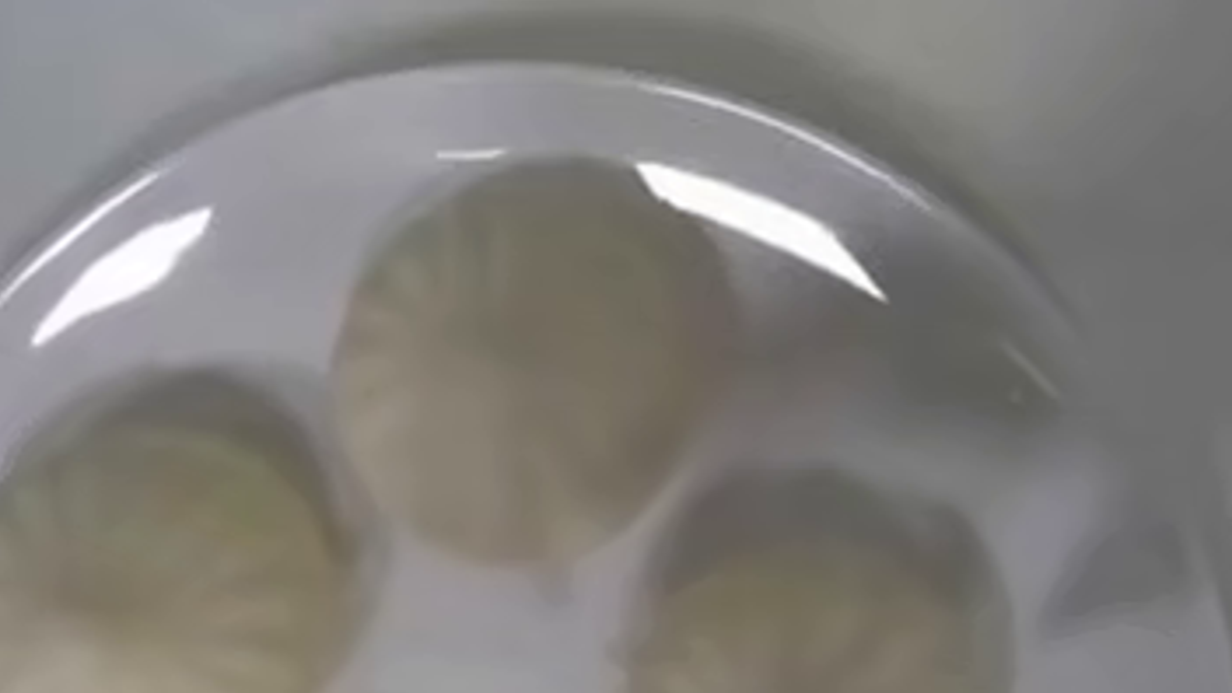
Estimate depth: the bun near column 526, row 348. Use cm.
approx. 23.0 centimeters

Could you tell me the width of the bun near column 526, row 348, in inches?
approx. 2.9 inches

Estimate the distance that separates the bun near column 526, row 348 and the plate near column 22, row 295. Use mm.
approx. 115 millimeters

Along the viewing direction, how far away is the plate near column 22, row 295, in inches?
approx. 9.8 inches

